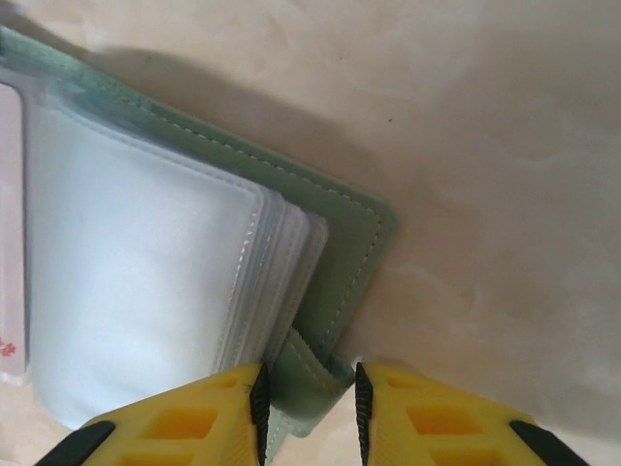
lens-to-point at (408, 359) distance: 0.09 meters.
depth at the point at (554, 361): 0.08 meters.
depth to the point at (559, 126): 0.07 meters.
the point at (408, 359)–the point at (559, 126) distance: 0.06 meters.
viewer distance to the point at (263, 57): 0.08 meters.
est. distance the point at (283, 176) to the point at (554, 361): 0.07 meters.
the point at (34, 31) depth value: 0.09 meters.
